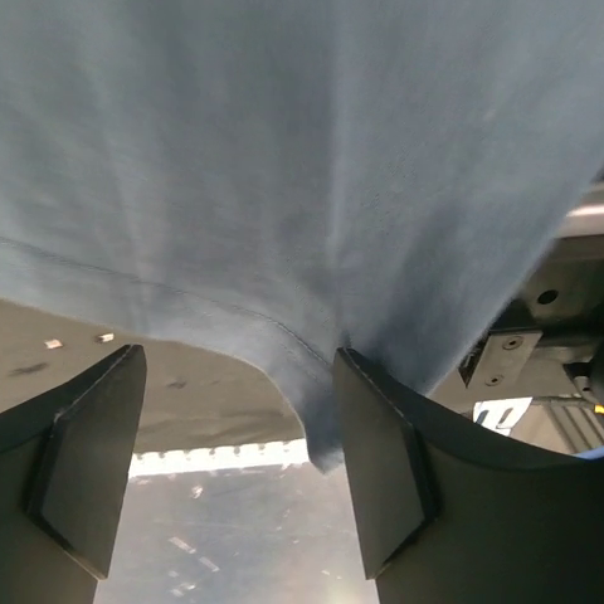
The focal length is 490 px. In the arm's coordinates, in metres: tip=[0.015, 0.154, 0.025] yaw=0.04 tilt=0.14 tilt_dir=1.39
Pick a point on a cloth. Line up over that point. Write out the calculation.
Cloth: at (273, 183)
Where the gripper would land: (236, 325)
Error right in the image ≈ 0.011 m
Error up in the image ≈ 0.051 m
Image right, in the arm's axes = (cos(yaw), sin(yaw)) = (cos(0.04), sin(0.04)) = (0.999, 0.040)
Image up, in the arm's axes = (-sin(yaw), cos(yaw)) = (-0.040, 0.999)
Move = error right · image right + error up · image up = 0.011 · (0.999, 0.040) + 0.051 · (-0.040, 0.999) = (0.009, 0.051) m
New position = tip + move = (0.015, 0.154) + (0.009, 0.051) = (0.024, 0.205) m
Length of the move = √(0.009² + 0.051²) = 0.052 m
Lined up already (within 0.02 m)? 0.052 ≥ 0.02, so no
